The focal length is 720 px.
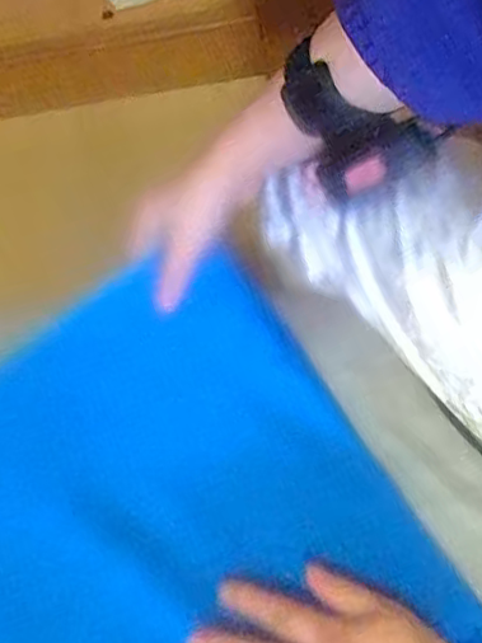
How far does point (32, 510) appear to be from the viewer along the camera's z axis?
0.523 meters

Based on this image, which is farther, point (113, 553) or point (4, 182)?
point (4, 182)

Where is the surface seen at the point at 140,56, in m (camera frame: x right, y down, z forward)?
(-0.144, -0.381, 1.024)

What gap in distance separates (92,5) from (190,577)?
109.4 centimetres

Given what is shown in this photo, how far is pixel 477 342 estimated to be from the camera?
0.426 meters

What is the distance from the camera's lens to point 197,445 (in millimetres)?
514

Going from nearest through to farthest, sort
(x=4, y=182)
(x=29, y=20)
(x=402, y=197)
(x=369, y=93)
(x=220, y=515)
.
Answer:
(x=369, y=93) → (x=402, y=197) → (x=220, y=515) → (x=4, y=182) → (x=29, y=20)

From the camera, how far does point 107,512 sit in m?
0.515

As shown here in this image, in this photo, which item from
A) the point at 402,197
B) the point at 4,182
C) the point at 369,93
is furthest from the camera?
the point at 4,182

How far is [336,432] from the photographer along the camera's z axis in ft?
1.645

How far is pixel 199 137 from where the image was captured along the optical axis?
1076mm

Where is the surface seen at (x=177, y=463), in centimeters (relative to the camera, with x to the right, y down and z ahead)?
(-4.3, 9.7, 51.4)

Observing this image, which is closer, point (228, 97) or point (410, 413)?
point (410, 413)

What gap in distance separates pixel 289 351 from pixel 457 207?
0.152 metres

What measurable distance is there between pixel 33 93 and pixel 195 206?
2.336 feet

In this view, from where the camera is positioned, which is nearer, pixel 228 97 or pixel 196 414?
pixel 196 414

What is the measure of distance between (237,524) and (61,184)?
0.670 meters

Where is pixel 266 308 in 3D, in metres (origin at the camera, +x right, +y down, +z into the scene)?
(0.018, -0.010, 0.500)

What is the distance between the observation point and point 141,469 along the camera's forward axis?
519 millimetres

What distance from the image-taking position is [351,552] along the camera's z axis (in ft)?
1.580

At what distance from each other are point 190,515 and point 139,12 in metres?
0.763

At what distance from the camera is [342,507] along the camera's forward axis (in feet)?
1.612

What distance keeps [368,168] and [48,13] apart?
1022mm
